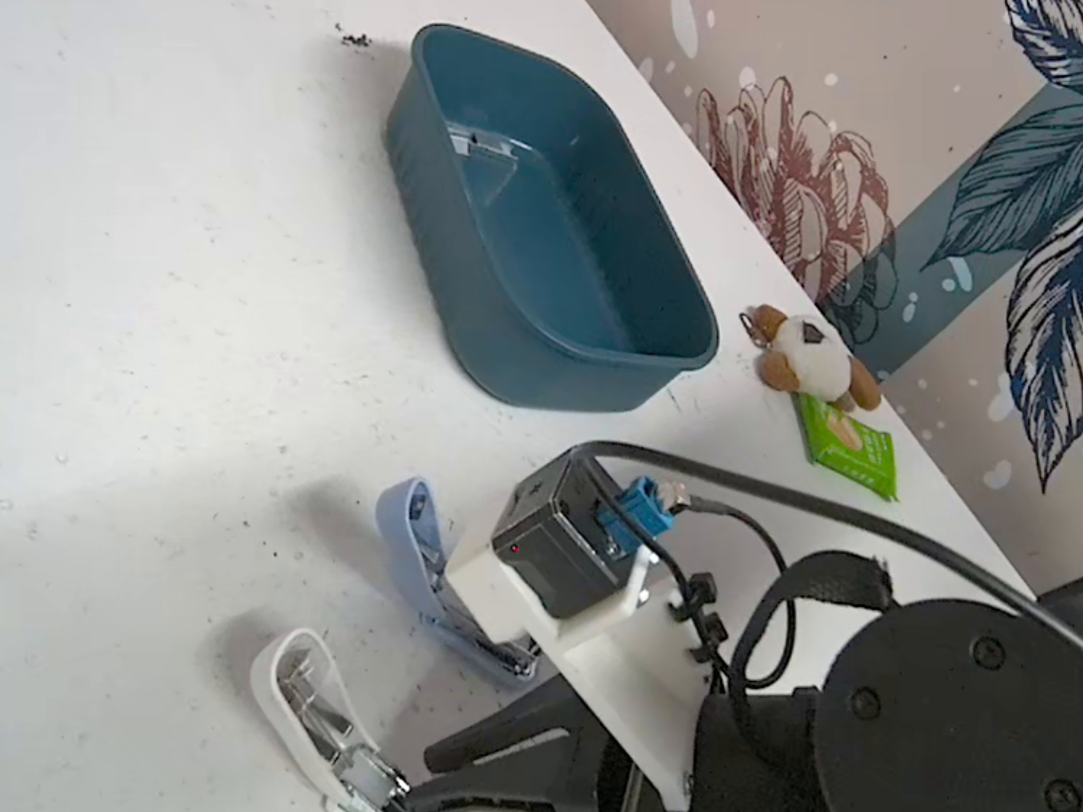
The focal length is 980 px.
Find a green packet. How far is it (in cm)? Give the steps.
Location: (845, 450)
Edges: (799, 421), (895, 472)
Size in pixels = √((895 − 799)² + (472 − 421)²) = 109 px
Actual size ≈ 7.9 cm
Depth = focal length × actual size ÷ size in pixels = 980 × 7.9 ÷ 109 = 71.0 cm
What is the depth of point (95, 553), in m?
0.359
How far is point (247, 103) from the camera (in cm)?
56.4
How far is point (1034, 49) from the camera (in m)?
0.728
